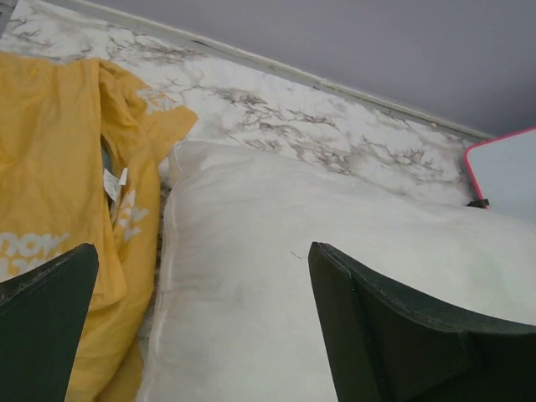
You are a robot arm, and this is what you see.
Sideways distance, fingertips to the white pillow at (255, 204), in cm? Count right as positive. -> 4.1
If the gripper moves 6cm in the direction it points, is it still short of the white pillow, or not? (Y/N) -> Y
